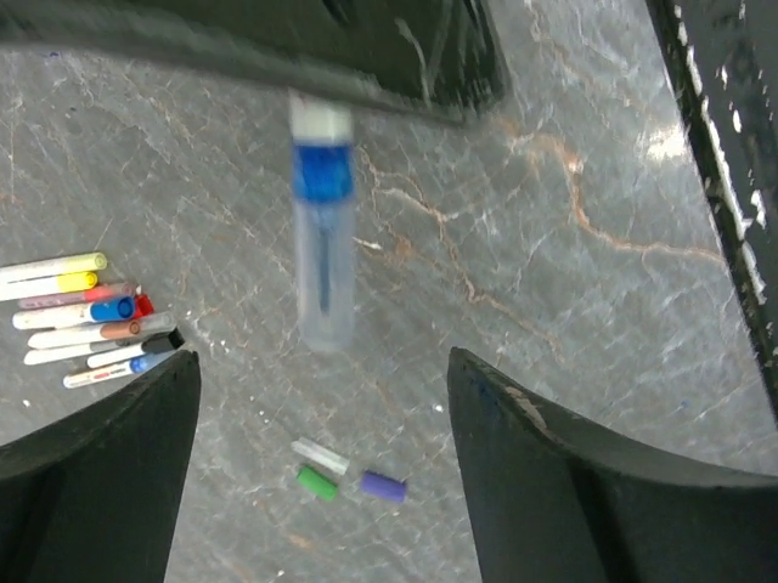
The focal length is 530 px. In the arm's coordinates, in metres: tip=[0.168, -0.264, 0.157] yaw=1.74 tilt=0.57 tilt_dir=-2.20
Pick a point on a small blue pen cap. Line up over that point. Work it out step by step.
Small blue pen cap: at (114, 310)
Where the gripper would land: (440, 206)
Offset right in the picture ≈ -0.205 m
Offset up in the picture ≈ -0.090 m
Picture right, in the arm's axes = (cos(yaw), sin(yaw)) = (cos(1.74), sin(1.74)) = (-0.168, 0.986)
Picture up, in the arm's axes = (-sin(yaw), cos(yaw)) = (-0.986, -0.168)
Move = offset right × picture right + offset up × picture up = -0.205 × (-0.168, 0.986) + (-0.090) × (-0.986, -0.168) = (0.123, -0.187) m
Goal = tip + move = (0.168, -0.264) + (0.123, -0.187) = (0.291, -0.451) m
Length of the move = √(0.123² + (-0.187)²) = 0.224 m
Lined up before the move (within 0.02 m)? 0.224 ≥ 0.02, so no
